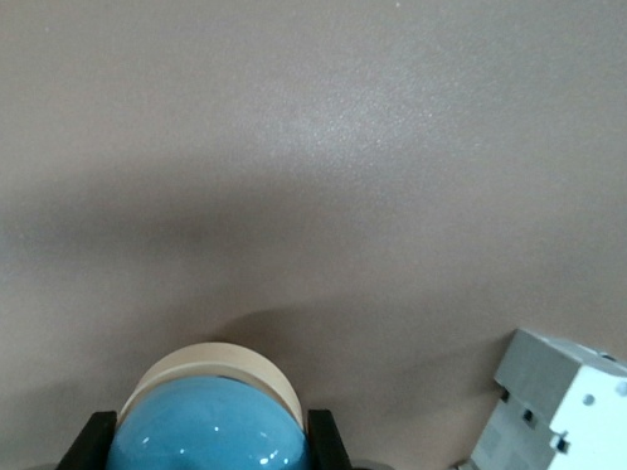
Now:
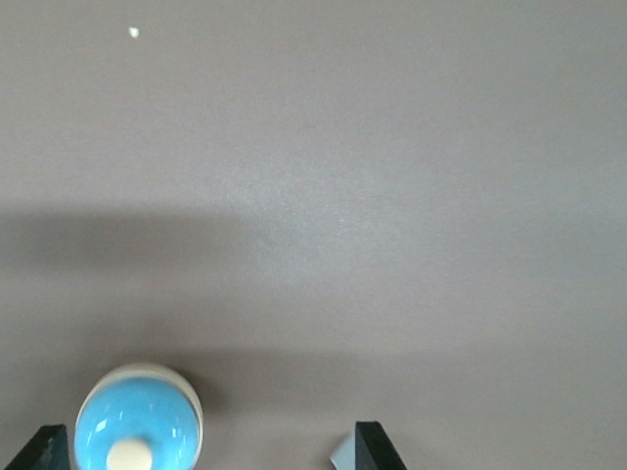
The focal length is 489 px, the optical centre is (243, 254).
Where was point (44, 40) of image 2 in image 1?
out of view
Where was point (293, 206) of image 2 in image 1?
[311, 9]
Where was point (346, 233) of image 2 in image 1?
[411, 22]
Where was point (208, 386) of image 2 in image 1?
[274, 328]
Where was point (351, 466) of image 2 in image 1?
[539, 383]
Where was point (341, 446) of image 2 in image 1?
[507, 356]
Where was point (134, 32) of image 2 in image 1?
out of view
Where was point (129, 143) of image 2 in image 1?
[32, 10]
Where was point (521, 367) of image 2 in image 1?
out of view
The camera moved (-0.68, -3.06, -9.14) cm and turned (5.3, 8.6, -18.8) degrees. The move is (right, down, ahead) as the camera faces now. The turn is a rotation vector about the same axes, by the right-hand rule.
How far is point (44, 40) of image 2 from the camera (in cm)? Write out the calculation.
In image 1: out of view, so can't triangulate
Estimated depth ≈ 24.0 cm
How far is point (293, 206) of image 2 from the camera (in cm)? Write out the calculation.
In image 1: (311, 9)
Lens distortion: small
Corrected for the turn = (311, 9) rotated by (-5.3, -8.6, 18.8) degrees = (301, 88)
Parallax in y = 88 − 206 = -118 px
Pixels from centre = 88 − 254 = -166 px
Depth = (focal length × move down − pixels from centre × move ahead) / parallax = (489 × (-3.06) − (-166) × (-9.14)) / (-118) = (-1496.34 − 1517.24) / (-118) = -3013.58 / (-118) = 25.5 cm
